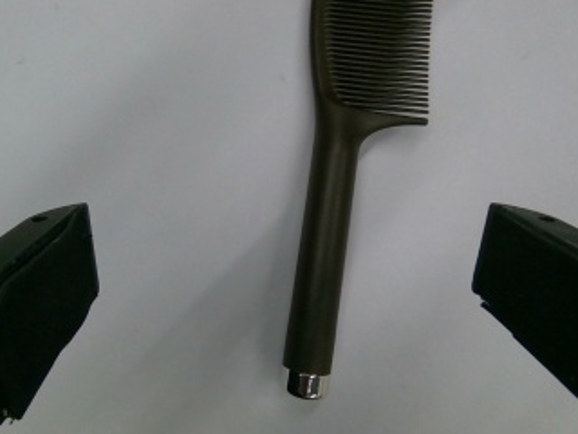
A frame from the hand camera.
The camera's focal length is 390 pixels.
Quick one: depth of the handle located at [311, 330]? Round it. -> 15 centimeters.
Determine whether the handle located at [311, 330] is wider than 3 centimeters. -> No.
